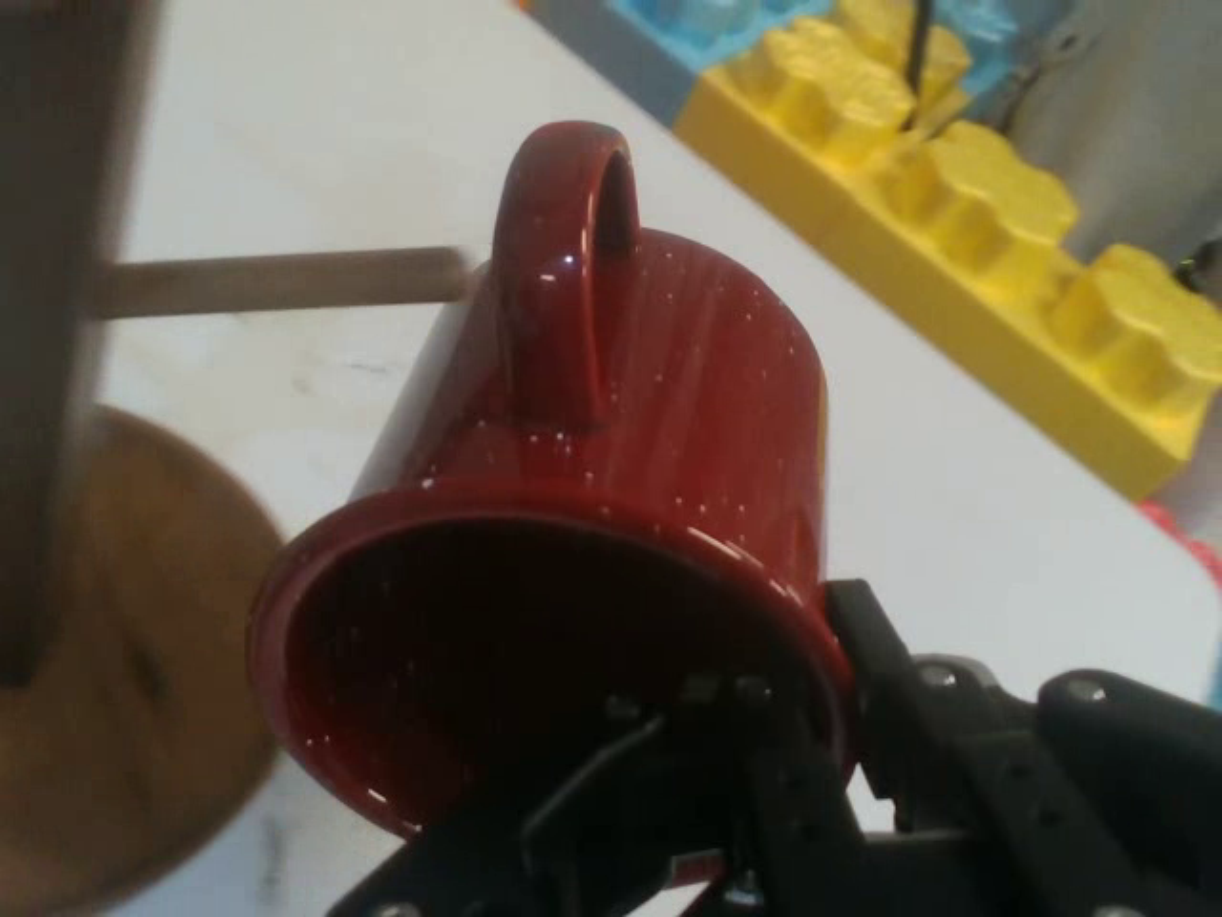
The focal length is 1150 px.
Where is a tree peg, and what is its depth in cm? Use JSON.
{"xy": [270, 285], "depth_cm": 19.9}
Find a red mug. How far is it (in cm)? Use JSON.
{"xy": [594, 554], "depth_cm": 21.5}
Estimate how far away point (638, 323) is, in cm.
17.5
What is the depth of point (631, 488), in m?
0.142
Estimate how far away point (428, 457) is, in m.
0.150
